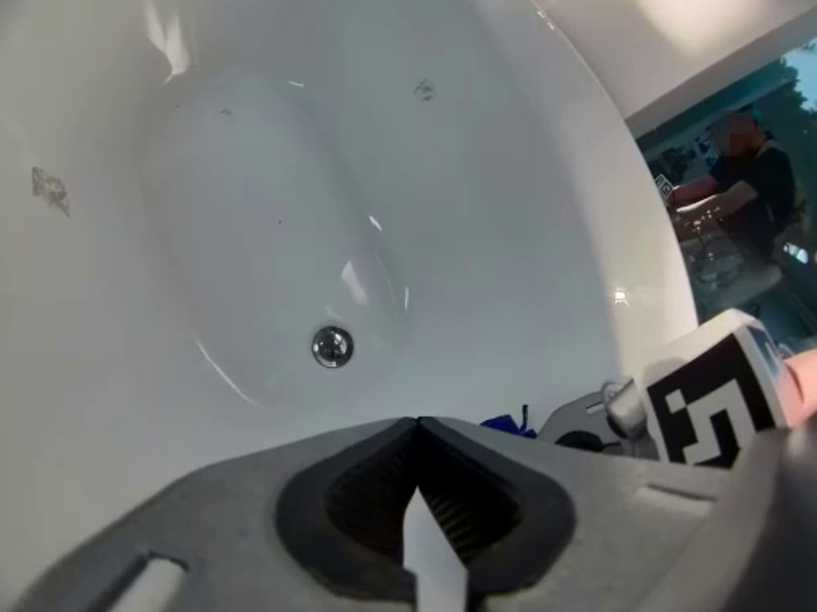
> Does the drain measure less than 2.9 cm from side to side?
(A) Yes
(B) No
B
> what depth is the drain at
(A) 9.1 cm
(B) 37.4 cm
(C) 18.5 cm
B
